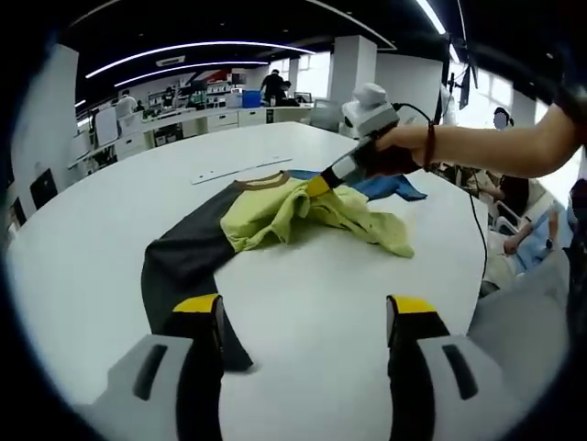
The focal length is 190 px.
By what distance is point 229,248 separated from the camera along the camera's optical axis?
0.824ft

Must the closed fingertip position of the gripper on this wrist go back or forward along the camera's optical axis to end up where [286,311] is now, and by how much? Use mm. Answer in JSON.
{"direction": "forward", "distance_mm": 68}

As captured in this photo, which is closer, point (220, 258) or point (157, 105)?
point (220, 258)

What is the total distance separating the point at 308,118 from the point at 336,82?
202.4cm

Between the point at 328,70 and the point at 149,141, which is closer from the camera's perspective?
the point at 149,141

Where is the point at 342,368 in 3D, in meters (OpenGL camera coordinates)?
(0.039, -0.147, -0.140)

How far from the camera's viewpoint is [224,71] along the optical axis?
472.9 centimetres

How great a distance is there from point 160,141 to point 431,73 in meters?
6.606

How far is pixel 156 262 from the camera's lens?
0.668ft

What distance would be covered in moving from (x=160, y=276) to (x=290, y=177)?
0.344 metres

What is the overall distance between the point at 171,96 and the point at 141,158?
5420 millimetres

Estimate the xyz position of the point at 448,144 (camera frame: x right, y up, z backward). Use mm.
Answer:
(192, 93, -189)

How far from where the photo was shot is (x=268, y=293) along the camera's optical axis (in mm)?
210

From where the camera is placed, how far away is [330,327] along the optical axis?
0.588 ft

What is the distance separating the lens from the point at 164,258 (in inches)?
8.18

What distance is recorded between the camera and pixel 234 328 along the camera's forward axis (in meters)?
0.169

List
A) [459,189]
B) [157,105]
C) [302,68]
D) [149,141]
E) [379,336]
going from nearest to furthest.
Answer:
[379,336] → [459,189] → [149,141] → [157,105] → [302,68]

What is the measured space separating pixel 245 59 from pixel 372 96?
7.336 meters

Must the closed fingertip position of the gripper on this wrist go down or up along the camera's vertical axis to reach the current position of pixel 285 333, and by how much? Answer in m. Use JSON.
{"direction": "down", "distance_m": 0.070}

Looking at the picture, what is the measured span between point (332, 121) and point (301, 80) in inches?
155.32

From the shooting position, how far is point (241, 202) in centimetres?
34.4

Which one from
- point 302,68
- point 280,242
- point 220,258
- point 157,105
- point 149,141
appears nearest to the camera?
point 220,258

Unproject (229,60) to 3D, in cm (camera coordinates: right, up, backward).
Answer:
(-245.2, 524.6, -461.3)

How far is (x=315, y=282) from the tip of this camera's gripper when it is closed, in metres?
0.109

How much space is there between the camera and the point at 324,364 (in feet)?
0.476

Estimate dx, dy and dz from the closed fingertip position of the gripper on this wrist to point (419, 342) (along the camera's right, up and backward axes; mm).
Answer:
(51, -2, 68)

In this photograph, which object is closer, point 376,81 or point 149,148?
point 149,148
